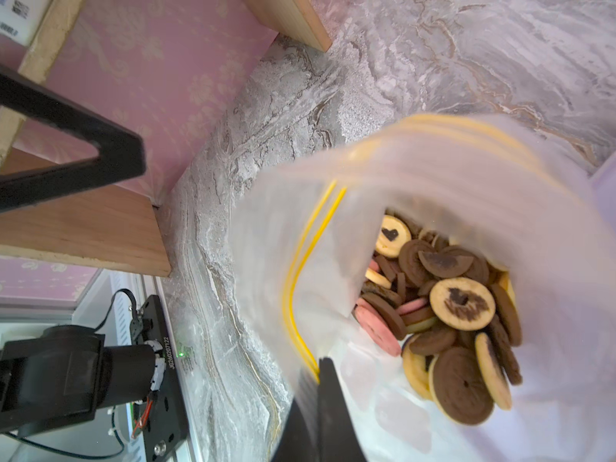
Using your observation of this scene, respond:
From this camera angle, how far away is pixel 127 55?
1.279ft

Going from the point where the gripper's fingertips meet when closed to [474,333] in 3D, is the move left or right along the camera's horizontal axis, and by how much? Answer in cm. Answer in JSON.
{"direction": "right", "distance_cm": 8.3}

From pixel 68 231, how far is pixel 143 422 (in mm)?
243

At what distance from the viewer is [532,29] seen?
0.202 metres

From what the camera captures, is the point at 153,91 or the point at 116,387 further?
the point at 153,91

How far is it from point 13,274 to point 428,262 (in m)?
0.717

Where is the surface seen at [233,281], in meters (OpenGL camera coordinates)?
(-0.092, -0.058, -0.327)

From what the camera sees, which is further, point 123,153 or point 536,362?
point 536,362

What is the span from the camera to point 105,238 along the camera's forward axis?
37.1 centimetres

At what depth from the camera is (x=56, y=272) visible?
21.25 inches

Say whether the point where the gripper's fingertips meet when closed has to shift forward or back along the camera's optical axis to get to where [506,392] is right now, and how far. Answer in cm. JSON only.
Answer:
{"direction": "forward", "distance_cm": 1.8}

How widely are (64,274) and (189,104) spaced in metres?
0.423

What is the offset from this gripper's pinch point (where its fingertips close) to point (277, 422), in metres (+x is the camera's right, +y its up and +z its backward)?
(-0.031, -0.116, -0.149)

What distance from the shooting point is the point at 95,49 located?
0.369 m

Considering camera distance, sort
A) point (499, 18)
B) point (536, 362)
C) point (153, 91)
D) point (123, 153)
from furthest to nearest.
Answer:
point (153, 91) > point (499, 18) > point (536, 362) > point (123, 153)

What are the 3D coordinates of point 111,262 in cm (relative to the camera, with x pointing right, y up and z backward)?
(-26.1, -3.9, -35.1)

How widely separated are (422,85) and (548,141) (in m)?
0.116

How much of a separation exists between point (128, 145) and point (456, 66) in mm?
267

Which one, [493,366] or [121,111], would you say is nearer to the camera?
[493,366]

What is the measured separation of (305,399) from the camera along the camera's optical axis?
2.97 inches

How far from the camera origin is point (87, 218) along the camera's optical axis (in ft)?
1.233

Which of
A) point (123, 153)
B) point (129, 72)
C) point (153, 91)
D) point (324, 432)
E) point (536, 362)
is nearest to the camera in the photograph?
point (324, 432)

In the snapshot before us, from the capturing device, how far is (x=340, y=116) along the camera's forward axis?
29.6 cm

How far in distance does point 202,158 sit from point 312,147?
233 mm

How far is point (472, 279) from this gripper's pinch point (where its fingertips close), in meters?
0.102

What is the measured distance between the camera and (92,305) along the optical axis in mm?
543

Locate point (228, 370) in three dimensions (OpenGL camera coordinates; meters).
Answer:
(-0.089, -0.146, -0.295)
